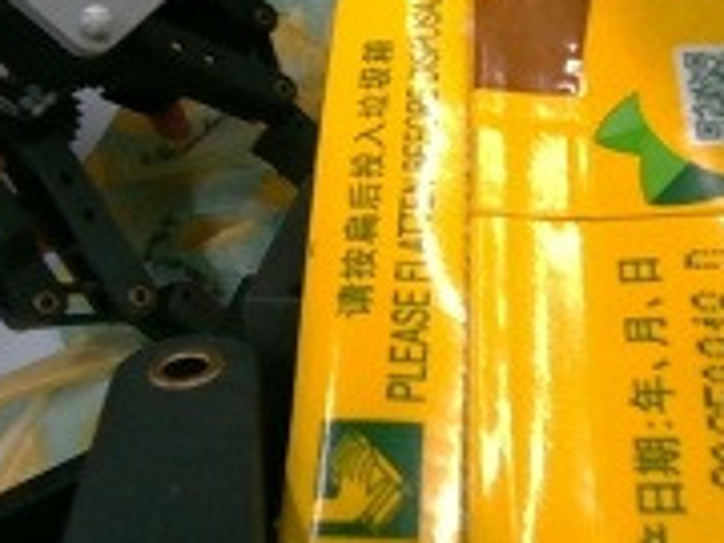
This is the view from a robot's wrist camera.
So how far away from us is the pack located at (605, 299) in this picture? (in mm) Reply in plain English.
The camera sees the pack located at (605, 299) at a depth of 69mm.
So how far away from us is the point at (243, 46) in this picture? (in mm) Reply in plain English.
The camera sees the point at (243, 46) at a depth of 260mm.
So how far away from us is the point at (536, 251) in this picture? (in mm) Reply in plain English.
The camera sees the point at (536, 251) at a depth of 72mm.
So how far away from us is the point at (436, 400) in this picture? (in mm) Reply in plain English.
The camera sees the point at (436, 400) at a depth of 68mm.
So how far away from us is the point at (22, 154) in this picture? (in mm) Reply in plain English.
The camera sees the point at (22, 154) at a depth of 212mm.
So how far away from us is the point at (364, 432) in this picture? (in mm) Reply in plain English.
The camera sees the point at (364, 432) at a depth of 68mm.
